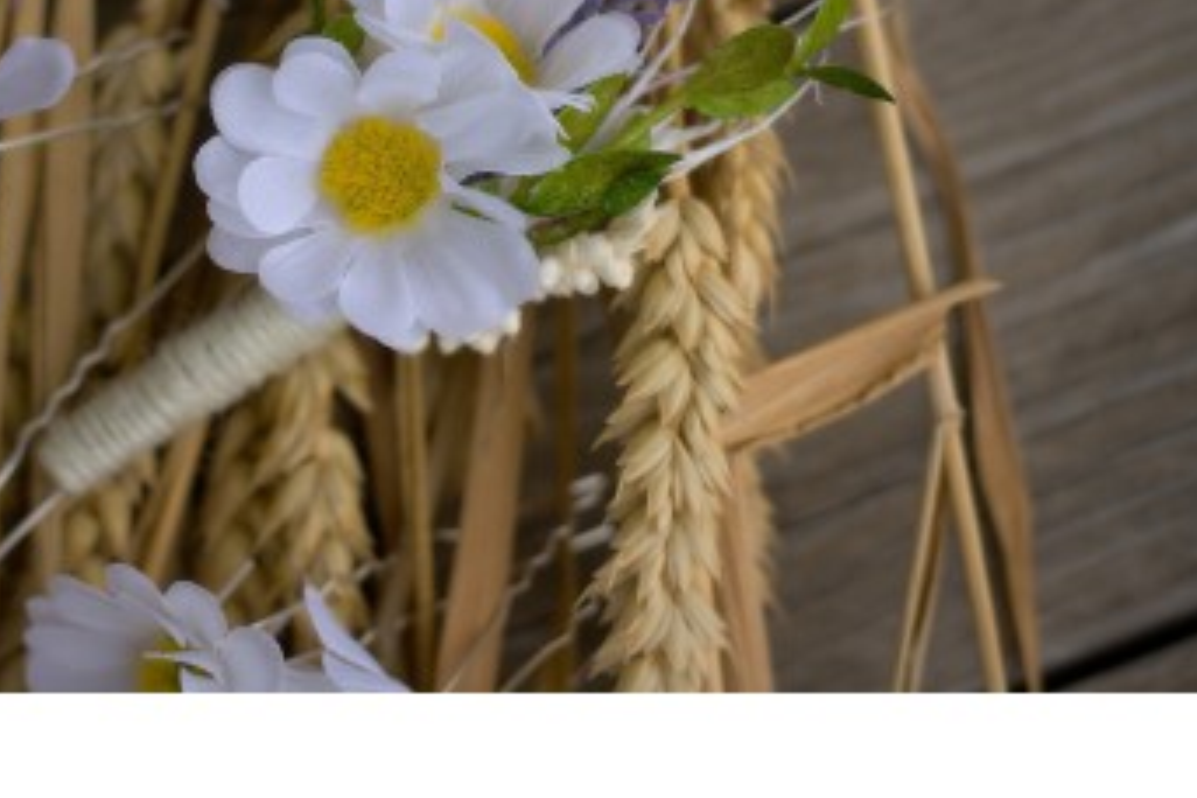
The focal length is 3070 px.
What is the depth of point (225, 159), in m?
0.305
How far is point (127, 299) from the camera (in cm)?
36.3
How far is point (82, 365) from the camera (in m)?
0.353
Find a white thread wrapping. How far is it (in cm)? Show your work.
Location: (176, 386)
Opposite edges: (47, 470), (337, 320)
Size in the image = √((337 − 47)² + (470 − 320)²) = 326 px
Physical size ≈ 3.6 cm
Depth = focal length × physical size ÷ size in the image = 3070 × 3.6 ÷ 326 = 33.9 cm
